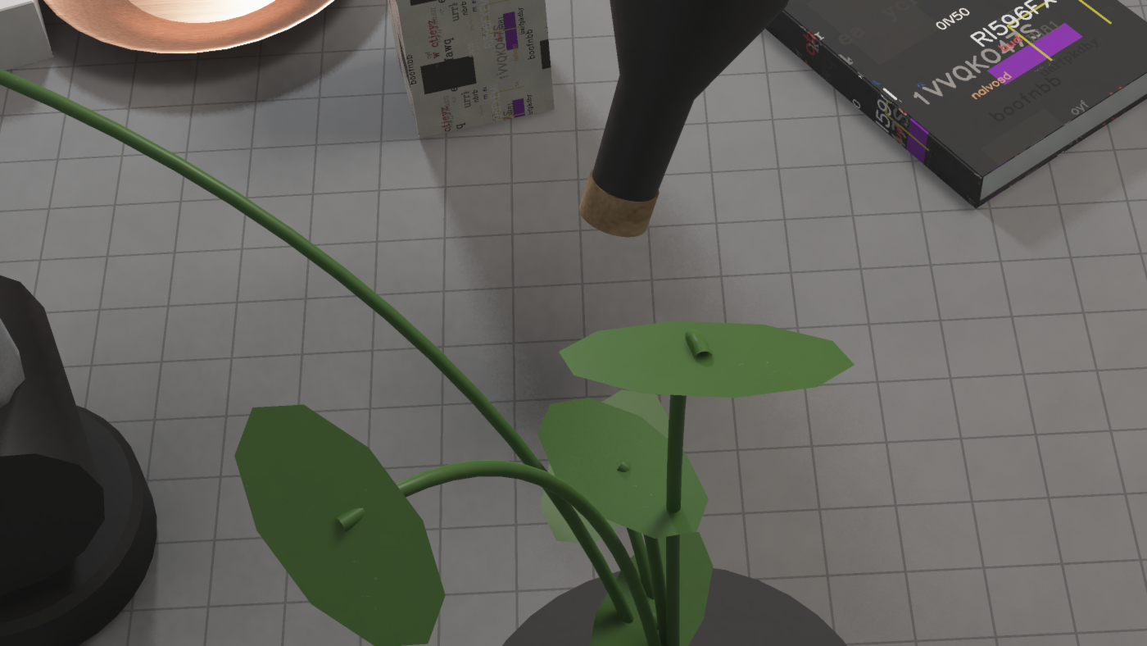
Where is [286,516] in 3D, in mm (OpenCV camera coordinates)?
(-65, 44, 452)

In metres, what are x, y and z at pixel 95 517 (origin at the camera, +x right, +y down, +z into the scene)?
(-0.195, 0.079, 0.819)

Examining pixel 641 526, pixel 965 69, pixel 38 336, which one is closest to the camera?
pixel 641 526

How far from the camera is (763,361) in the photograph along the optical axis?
17.11 inches

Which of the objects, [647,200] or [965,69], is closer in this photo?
[647,200]

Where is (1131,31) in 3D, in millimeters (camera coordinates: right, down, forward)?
(286, -149, 1028)

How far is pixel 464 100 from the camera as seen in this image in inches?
40.37

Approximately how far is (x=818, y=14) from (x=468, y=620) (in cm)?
38.2

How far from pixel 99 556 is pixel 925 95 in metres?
0.46

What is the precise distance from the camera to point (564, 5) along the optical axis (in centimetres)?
109.4

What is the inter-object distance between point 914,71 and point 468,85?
0.743ft

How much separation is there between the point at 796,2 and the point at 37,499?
48.1cm

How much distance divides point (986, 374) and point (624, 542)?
189mm

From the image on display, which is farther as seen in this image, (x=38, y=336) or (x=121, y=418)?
(x=121, y=418)

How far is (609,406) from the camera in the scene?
1.899 ft

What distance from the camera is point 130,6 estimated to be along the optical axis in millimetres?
1104

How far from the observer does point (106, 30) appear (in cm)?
107.2

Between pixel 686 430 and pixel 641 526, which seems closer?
pixel 641 526

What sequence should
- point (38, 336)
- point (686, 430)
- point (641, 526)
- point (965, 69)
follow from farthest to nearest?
point (965, 69) → point (686, 430) → point (38, 336) → point (641, 526)

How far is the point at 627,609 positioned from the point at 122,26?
0.59m

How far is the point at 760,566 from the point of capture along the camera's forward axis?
2.873 feet

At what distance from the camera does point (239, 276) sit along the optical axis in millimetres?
990

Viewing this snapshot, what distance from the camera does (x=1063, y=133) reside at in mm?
1002
